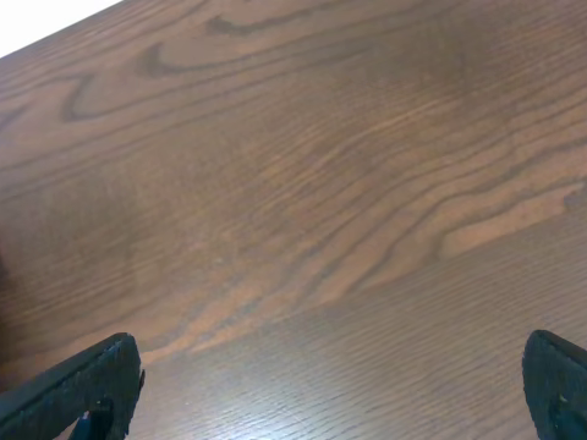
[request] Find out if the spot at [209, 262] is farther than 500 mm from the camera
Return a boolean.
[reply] False
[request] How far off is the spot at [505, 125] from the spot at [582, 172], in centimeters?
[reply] About 6.8 cm.
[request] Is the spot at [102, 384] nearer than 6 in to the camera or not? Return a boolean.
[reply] True
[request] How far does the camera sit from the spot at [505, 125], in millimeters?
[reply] About 303 mm.
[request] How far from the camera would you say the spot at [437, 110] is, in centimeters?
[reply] About 31.8 cm.
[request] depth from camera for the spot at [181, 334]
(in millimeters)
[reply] About 342 mm.
